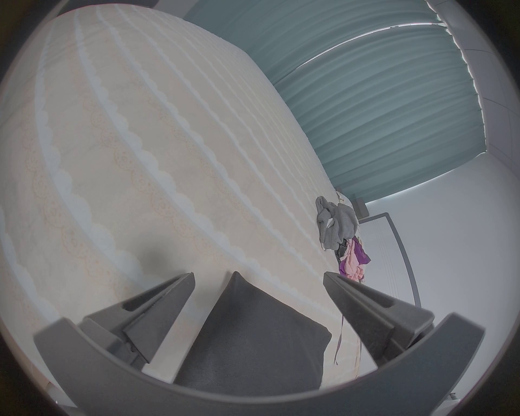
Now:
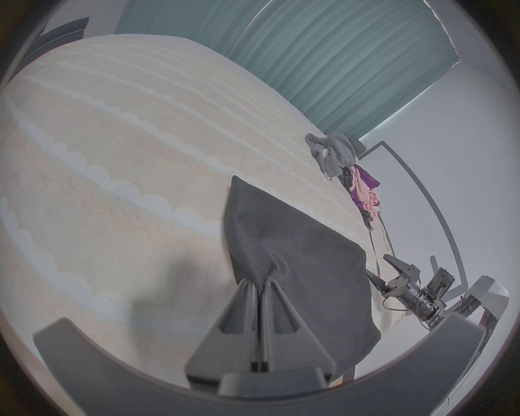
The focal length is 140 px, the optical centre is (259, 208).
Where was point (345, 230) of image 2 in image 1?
[320, 306]
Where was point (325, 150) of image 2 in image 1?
[330, 220]
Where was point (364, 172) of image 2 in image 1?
[359, 247]
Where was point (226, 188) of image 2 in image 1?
[226, 272]
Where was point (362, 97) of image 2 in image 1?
[382, 166]
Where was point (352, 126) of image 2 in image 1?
[362, 190]
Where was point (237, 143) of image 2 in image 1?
[251, 215]
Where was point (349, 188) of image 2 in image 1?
[340, 258]
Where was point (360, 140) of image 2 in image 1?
[366, 204]
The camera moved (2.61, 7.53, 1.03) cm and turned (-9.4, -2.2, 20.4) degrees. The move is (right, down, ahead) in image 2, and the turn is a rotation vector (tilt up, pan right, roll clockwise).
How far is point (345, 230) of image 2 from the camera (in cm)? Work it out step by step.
Same point in image 1: (320, 306)
Lens distortion: too large to triangulate
Estimated depth ≈ 30.6 cm
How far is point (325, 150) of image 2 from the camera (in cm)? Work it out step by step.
Same point in image 1: (330, 220)
Lens distortion: too large to triangulate
Estimated depth ≈ 42.7 cm
